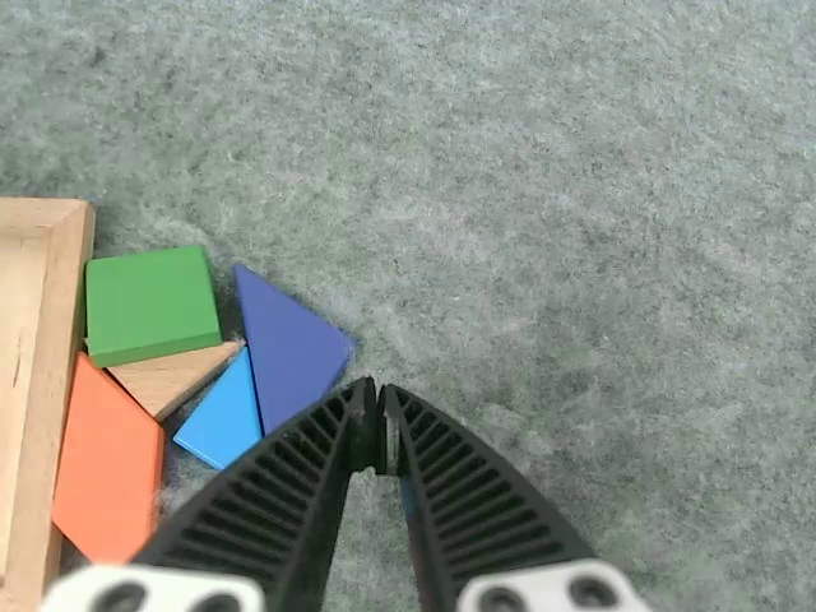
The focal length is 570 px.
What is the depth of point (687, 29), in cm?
28.4
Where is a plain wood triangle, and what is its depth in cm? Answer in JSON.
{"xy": [160, 383], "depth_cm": 17.1}
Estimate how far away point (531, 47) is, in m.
0.26
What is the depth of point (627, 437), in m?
0.20
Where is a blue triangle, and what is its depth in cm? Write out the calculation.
Position in the image: (298, 351)
Edge pixels: (251, 349), (342, 333)
Apparent size = sqrt((342 - 251)^2 + (349 - 333)^2) = 92 px
Actual size: about 2.9 cm
Depth = focal length * actual size / apparent size = 570 * 2.9 / 92 = 18.0 cm
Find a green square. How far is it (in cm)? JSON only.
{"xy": [151, 300], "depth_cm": 17.3}
